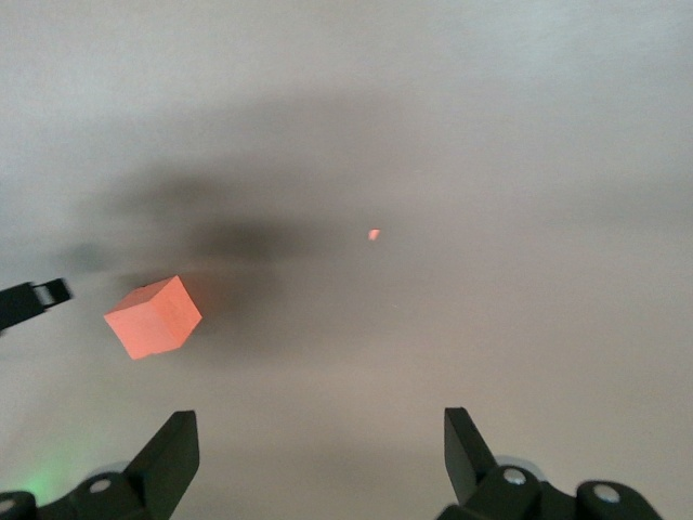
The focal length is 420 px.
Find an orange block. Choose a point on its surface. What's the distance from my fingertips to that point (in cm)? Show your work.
Where the fingertips would meet: at (321, 414), depth ≈ 16.4 cm
Orange block: at (154, 315), depth ≈ 41.1 cm
Ahead = object depth - fingertip depth = 41.1 - 16.4 = 24.7 cm
Right of the fingertips ≈ -18.1 cm
Down from the fingertips ≈ -0.6 cm
Distance = √(ahead² + right² + down²) = √(24.7² + (-18.1)² + (-0.6)²) = 30.6 cm
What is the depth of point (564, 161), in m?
0.374
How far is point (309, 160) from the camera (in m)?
0.403
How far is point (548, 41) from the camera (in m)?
0.339
